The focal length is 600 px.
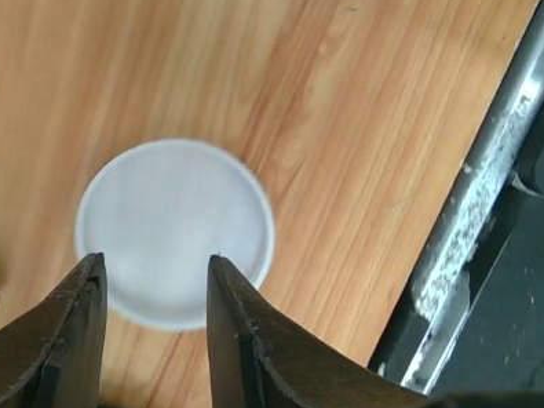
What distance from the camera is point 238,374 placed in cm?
8.8

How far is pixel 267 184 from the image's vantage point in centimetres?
20.3

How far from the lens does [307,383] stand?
0.078 metres

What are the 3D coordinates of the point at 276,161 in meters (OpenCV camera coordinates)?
(0.001, -0.014, 0.202)

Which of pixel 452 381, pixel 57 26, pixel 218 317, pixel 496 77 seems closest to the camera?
pixel 218 317

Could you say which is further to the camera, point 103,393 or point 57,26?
point 103,393

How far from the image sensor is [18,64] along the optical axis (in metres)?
0.183

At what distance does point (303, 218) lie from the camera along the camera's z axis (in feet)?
0.680

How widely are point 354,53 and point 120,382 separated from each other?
14.0 cm

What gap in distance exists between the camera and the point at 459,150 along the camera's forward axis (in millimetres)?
209

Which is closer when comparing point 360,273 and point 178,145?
point 178,145

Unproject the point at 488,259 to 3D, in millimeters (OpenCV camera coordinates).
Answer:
(71, 19, 217)

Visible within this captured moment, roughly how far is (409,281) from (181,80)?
0.346ft

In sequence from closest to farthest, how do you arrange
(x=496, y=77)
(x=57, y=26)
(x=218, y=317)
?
(x=218, y=317) < (x=57, y=26) < (x=496, y=77)

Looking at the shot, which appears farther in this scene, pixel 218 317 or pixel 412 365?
pixel 412 365

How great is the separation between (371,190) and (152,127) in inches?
2.99

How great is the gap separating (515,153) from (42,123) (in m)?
0.155

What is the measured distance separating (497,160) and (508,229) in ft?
0.079

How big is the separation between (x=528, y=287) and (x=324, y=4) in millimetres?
117

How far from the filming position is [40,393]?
0.067 meters

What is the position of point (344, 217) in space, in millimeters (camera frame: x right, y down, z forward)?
(23, 4, 209)

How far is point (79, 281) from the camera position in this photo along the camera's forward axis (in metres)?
0.117

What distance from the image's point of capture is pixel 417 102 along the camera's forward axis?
7.98 inches
